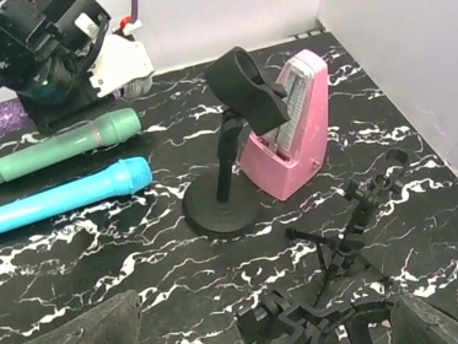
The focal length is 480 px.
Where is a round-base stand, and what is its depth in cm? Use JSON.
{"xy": [216, 219], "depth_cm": 66.0}
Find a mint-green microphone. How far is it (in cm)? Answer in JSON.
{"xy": [116, 127], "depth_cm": 69.3}
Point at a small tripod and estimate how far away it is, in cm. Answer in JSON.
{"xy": [348, 259], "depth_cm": 56.6}
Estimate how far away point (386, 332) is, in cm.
62.3
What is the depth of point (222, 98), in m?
0.488
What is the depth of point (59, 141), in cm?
67.0
